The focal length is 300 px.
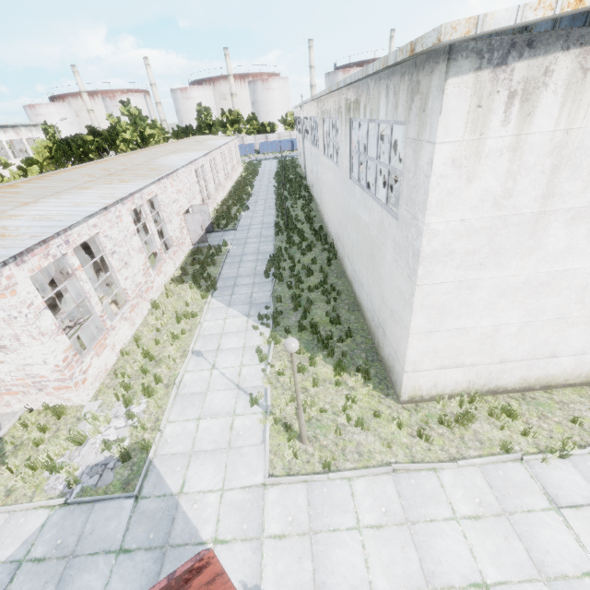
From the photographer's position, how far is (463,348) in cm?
740

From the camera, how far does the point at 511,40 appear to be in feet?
14.0

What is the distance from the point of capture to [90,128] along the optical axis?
39.7 meters

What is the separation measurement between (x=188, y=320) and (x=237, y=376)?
450 centimetres

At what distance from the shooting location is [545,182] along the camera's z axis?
5367 mm

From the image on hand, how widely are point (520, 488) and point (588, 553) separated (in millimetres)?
1236

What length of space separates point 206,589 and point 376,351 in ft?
25.9

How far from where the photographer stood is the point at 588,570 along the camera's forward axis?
206 inches

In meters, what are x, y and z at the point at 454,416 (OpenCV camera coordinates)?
(4.30, 3.28, 7.98)

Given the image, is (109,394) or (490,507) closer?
(490,507)

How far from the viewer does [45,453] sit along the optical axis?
7.81 m

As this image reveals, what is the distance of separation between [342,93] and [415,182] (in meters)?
7.99

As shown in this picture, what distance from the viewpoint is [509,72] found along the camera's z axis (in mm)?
4477

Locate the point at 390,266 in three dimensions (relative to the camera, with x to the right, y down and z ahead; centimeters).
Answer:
(257, -76, 796)

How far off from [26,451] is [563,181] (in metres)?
14.3

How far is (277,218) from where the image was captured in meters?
24.6

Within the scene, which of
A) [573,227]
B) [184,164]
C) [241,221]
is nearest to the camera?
[573,227]

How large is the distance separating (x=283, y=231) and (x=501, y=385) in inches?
632

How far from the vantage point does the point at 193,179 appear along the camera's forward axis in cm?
2297

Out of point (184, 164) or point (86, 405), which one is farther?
point (184, 164)

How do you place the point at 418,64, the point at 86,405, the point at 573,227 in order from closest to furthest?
the point at 418,64 < the point at 573,227 < the point at 86,405

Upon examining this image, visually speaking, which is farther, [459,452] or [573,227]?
[459,452]

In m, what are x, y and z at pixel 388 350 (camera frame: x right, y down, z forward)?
(2.84, 1.69, 8.95)
